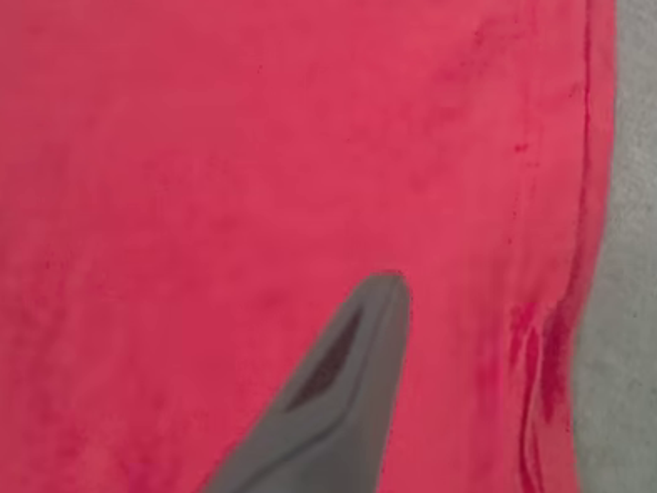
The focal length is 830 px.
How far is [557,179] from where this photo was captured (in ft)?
0.758

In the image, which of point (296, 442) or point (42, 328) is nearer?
point (296, 442)

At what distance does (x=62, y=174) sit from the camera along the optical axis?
0.261m

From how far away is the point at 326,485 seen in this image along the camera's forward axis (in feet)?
0.287

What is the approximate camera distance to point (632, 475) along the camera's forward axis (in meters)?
0.212

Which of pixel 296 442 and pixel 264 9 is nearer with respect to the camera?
pixel 296 442

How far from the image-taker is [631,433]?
215 millimetres

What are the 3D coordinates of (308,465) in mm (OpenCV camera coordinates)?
(-2, 21, 87)

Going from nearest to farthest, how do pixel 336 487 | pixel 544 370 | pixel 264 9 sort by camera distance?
pixel 336 487 → pixel 544 370 → pixel 264 9

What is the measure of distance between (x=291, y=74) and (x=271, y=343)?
0.082 m

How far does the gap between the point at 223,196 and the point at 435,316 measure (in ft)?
0.237

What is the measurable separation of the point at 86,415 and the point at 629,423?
0.141 m

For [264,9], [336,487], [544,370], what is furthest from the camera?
[264,9]

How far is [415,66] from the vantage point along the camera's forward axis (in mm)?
251

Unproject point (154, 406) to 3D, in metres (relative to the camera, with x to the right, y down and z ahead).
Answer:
(-0.043, 0.041, 0.237)

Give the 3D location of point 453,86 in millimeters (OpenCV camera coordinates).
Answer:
(37, -48, 248)

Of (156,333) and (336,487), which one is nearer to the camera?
(336,487)

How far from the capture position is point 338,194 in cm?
24.6

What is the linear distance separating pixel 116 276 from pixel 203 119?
0.167ft

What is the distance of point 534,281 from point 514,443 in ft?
0.141

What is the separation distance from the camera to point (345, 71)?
0.257m

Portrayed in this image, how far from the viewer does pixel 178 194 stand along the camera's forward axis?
0.839 ft

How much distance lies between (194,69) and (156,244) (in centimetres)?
5.6
